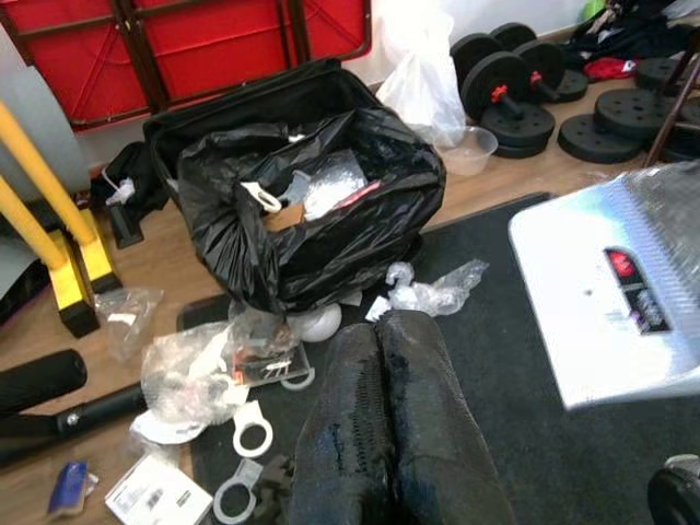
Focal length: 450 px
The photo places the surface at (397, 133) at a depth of 900 millimetres.
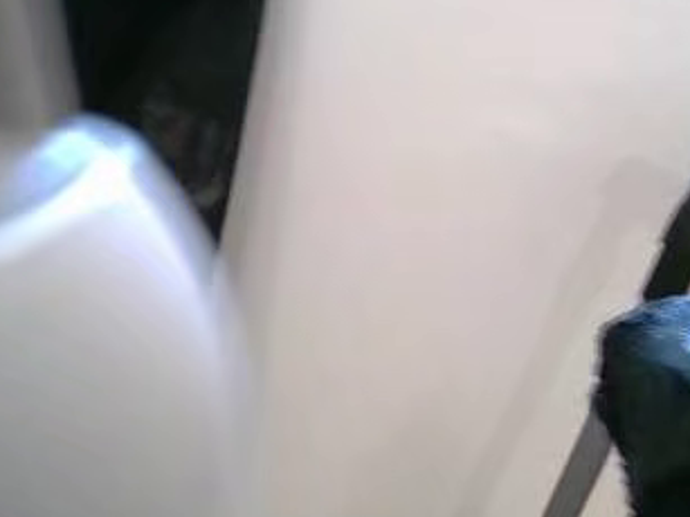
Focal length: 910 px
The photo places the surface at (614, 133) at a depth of 558 millimetres.
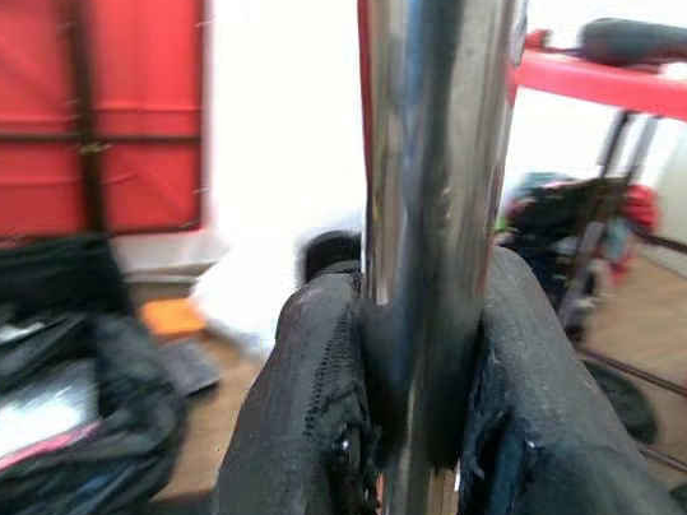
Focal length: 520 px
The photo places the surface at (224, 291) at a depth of 1135 millimetres.
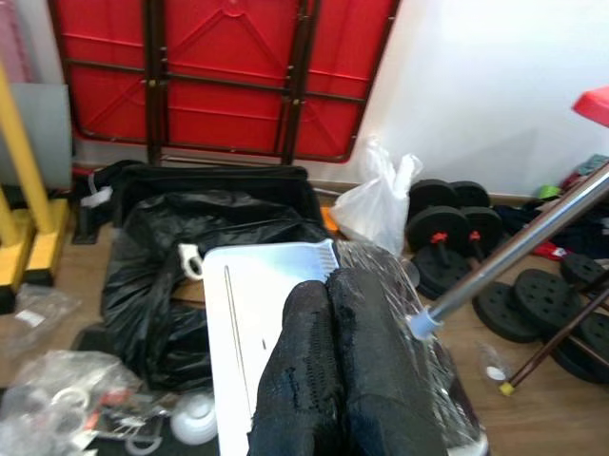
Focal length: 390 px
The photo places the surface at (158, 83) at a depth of 986 millimetres.
